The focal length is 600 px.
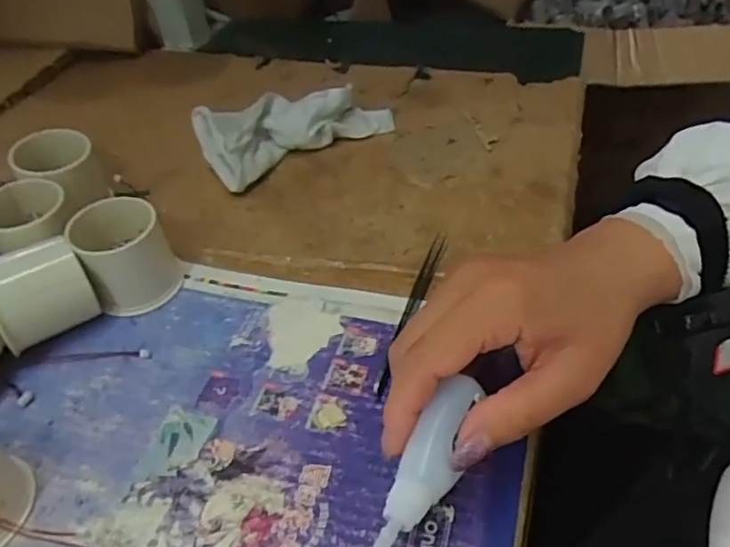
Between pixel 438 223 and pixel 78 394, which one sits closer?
pixel 78 394

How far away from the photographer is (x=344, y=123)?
0.492 metres

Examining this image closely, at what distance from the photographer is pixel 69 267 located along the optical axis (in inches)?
13.20

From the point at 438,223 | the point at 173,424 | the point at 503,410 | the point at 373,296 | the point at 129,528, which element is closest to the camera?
the point at 503,410

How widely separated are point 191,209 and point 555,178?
0.264 meters

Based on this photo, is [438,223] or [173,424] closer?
[173,424]

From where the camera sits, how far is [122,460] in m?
0.294

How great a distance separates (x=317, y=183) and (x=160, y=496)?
0.253m

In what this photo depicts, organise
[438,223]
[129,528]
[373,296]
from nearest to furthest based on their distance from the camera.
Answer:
[129,528]
[373,296]
[438,223]

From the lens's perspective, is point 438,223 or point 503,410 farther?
point 438,223

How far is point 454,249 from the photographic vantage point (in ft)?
1.269

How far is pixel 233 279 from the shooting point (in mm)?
382

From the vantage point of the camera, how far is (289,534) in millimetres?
261

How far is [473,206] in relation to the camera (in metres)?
0.415

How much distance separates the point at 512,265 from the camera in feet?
0.819

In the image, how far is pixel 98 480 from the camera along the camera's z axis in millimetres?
287

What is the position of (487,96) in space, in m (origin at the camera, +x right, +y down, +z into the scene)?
(0.107, -0.155, 0.527)

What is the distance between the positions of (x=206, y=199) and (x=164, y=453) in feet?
0.680

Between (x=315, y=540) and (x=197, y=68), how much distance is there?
51.0cm

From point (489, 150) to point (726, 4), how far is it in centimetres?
143.1

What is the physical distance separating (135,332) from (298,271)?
0.104 m

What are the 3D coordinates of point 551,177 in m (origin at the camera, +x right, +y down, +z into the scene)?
(0.134, -0.069, 0.432)

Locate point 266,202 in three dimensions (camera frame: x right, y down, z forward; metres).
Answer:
(-0.072, -0.052, 0.440)
